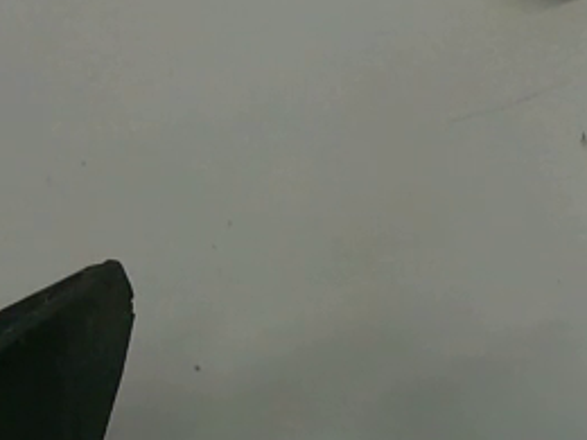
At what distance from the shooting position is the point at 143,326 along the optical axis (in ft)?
0.851

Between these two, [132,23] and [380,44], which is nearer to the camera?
[380,44]

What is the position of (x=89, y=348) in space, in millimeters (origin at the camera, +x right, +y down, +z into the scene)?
(-30, 19, 139)

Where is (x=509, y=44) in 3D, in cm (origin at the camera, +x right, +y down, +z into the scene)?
(5.9, -4.8, 23.5)

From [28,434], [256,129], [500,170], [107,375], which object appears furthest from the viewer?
[256,129]

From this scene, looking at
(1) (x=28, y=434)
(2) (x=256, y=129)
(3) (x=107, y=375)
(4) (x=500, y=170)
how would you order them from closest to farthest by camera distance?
(1) (x=28, y=434), (3) (x=107, y=375), (4) (x=500, y=170), (2) (x=256, y=129)

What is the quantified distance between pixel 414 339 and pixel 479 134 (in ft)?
0.191

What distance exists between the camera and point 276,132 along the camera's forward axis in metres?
0.252

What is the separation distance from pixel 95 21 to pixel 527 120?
130 millimetres

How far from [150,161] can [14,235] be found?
0.153 feet

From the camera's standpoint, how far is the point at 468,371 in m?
0.233

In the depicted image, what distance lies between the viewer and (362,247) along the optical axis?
0.797ft

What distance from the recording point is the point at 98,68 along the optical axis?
26.9 centimetres

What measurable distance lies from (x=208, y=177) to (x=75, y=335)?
0.126m

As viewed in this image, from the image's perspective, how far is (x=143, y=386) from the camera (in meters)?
0.258

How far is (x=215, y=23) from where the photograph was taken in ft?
0.850

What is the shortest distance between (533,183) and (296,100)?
70 mm

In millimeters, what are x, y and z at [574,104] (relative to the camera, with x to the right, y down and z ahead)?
(75, -31, 229)

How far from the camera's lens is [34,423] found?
12.1cm

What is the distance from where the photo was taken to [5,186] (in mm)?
274

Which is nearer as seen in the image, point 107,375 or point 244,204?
point 107,375

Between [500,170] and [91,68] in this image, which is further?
[91,68]

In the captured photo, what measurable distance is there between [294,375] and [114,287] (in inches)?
4.15
